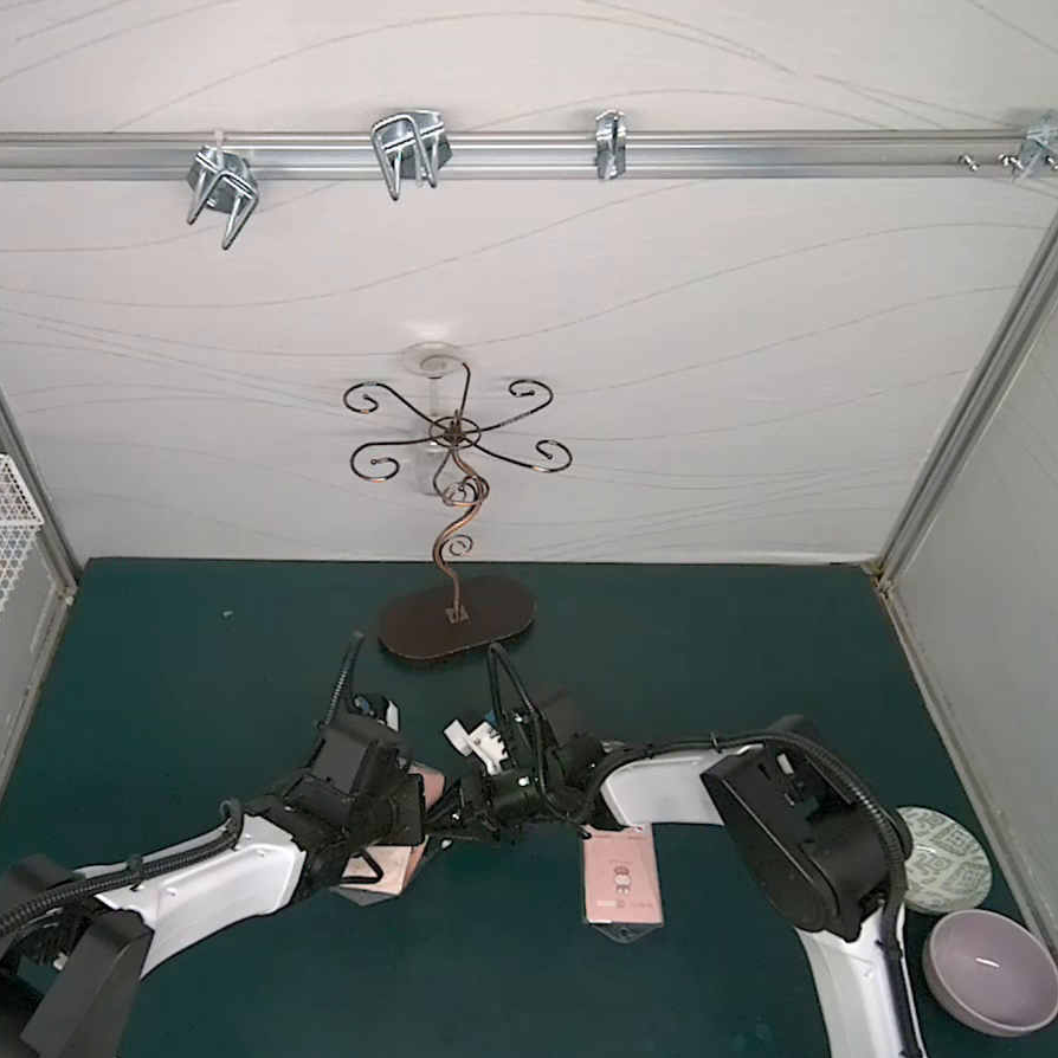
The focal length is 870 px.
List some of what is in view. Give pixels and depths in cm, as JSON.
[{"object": "lilac bowl", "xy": [971, 966], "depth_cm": 85.7}, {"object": "brown metal hook stand", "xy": [444, 623], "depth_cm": 115.9}]
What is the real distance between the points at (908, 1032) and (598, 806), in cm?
28.5
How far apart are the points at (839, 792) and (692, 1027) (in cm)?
36.7
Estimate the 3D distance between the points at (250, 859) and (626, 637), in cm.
71.7
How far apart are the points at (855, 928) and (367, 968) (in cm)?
47.4
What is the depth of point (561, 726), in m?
0.84
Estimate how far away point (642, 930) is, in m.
0.90
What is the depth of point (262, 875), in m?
0.60
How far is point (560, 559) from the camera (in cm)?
124.4
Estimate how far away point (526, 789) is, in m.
0.89
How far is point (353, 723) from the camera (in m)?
0.74
